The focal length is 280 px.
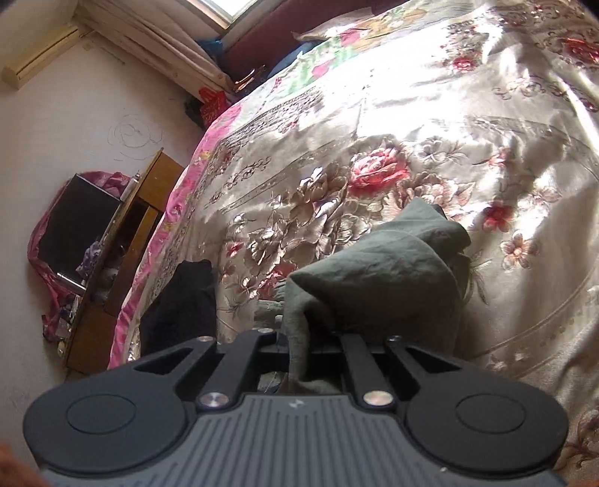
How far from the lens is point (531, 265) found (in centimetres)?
17.4

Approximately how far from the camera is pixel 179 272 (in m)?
0.49

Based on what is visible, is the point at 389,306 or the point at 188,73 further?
the point at 188,73

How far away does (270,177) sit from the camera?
1.843 ft

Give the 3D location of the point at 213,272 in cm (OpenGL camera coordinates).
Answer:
(-15.2, -3.7, -50.2)

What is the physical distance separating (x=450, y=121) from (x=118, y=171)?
6.608ft

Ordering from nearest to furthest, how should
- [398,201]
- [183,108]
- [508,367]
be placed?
[508,367] < [398,201] < [183,108]

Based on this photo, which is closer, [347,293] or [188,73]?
[347,293]

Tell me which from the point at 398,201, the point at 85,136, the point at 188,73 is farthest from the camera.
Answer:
the point at 188,73

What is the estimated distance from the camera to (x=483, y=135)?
264 mm

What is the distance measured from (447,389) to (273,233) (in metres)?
0.40

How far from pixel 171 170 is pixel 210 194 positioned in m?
1.05

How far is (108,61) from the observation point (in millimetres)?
1606

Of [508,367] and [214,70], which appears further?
[214,70]

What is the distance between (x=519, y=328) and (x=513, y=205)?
122mm

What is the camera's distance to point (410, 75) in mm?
418

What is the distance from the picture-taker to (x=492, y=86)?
0.923 ft

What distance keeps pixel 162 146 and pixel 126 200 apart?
2.898 feet

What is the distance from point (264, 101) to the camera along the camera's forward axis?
3.122ft

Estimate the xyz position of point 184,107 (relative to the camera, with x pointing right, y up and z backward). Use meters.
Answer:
(-1.053, 1.356, -2.227)

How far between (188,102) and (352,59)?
2.16m

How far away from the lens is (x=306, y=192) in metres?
0.45

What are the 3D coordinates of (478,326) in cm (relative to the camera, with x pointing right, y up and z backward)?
(15.0, -6.1, -18.9)
